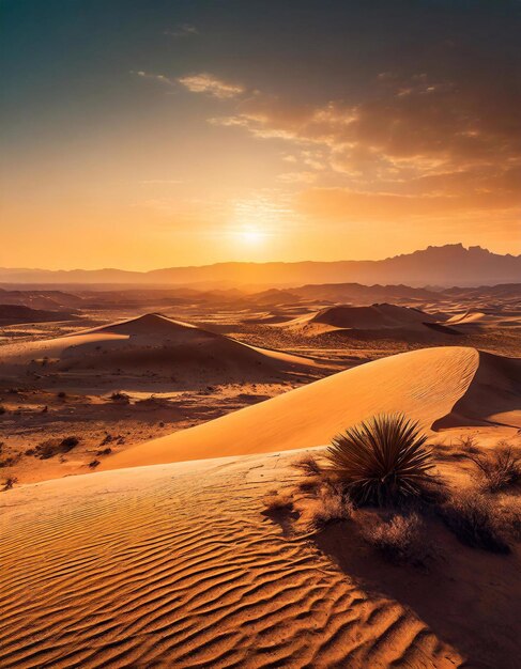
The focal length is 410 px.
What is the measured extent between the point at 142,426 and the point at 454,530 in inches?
531

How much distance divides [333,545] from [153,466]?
21.6 feet

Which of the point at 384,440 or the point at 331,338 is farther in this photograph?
the point at 331,338

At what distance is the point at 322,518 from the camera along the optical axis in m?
4.21

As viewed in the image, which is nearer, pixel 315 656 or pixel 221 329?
pixel 315 656

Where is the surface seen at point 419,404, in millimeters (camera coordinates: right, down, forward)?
(4109, 1806, 10500)

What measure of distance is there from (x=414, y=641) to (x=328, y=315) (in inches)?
2132

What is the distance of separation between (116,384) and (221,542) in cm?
2011

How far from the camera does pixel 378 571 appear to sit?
3527 mm

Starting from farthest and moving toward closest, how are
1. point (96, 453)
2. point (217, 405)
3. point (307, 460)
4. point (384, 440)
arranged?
1. point (217, 405)
2. point (96, 453)
3. point (307, 460)
4. point (384, 440)

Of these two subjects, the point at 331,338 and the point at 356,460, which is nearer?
the point at 356,460

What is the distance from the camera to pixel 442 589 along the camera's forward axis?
3.34 m

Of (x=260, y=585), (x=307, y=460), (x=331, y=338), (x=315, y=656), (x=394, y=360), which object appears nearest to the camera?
(x=315, y=656)

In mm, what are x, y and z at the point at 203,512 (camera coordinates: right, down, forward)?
(-681, 2139, 4891)

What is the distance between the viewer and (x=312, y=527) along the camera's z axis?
4.16 m

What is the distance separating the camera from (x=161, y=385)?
23.2m

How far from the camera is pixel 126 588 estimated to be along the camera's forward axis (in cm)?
345

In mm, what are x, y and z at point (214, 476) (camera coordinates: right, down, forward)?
(-762, 2348, 6746)

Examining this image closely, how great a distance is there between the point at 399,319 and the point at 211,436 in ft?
162

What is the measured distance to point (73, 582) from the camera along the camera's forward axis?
369cm

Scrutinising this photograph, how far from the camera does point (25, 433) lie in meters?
14.3

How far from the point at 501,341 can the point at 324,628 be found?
4427cm

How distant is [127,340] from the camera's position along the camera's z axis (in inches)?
1266
